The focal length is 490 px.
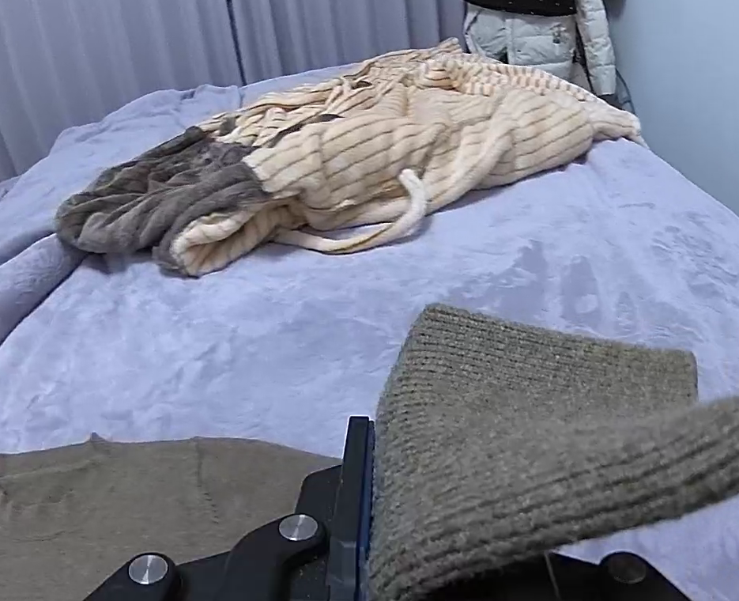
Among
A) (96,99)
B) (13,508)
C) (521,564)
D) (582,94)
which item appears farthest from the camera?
(96,99)

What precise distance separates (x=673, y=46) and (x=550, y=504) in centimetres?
167.3

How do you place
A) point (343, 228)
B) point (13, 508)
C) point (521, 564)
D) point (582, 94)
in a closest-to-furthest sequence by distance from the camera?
point (521, 564), point (13, 508), point (343, 228), point (582, 94)

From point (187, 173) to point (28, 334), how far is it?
1.176 feet

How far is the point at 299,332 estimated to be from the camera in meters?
0.421

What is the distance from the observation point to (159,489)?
32.2 cm

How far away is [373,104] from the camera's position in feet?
2.550

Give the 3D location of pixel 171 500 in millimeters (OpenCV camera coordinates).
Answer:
(-146, 145, 315)

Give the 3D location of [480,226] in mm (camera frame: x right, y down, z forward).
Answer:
(125, -84, 538)

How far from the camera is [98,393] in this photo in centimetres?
41.2

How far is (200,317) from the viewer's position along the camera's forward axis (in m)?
0.465

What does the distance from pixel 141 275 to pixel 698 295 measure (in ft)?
2.033

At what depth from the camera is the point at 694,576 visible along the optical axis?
0.687 feet

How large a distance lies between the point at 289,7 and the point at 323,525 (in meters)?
1.723

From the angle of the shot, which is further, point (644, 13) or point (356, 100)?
point (644, 13)

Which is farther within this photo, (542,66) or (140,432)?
(542,66)

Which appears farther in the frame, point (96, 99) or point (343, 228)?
point (96, 99)

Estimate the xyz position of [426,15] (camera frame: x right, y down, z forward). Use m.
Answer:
(0.200, -1.037, 1.543)

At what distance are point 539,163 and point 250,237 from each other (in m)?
0.382

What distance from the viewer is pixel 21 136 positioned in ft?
4.768

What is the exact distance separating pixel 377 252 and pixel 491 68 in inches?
23.30

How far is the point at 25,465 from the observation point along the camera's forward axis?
344 mm

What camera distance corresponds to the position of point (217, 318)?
45.4 cm
